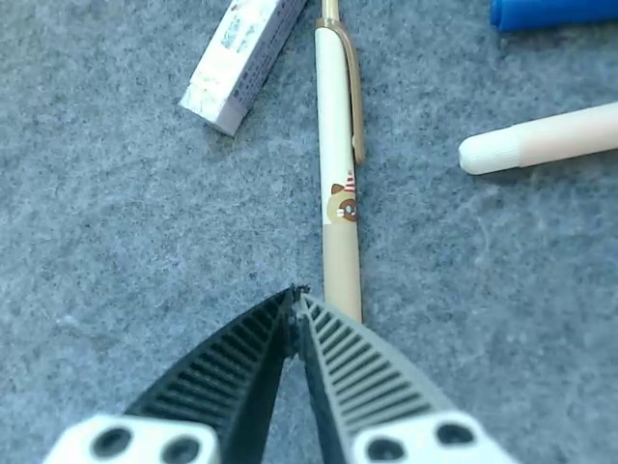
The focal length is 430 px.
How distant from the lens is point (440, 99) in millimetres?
138

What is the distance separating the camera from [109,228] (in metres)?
0.157

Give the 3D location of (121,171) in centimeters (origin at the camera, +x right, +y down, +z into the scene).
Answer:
(-6.7, -2.1, 15.9)

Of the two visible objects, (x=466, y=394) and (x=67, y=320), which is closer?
(x=466, y=394)

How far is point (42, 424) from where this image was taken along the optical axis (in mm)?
152

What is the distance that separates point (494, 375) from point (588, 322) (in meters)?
0.029

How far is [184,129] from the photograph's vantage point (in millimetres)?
155

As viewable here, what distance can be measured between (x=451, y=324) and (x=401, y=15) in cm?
10.0

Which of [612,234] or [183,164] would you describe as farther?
[183,164]

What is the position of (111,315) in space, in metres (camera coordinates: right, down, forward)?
(-0.068, 0.029, 0.152)

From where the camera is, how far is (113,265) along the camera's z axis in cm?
15.4

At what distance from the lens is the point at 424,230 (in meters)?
0.134

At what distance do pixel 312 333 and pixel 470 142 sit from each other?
72mm

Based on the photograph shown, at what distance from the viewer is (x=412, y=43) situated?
0.468 feet

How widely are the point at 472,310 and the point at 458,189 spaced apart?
0.036 m

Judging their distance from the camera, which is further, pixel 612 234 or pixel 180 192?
pixel 180 192

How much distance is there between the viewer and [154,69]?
0.161 meters

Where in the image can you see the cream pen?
(339, 174)
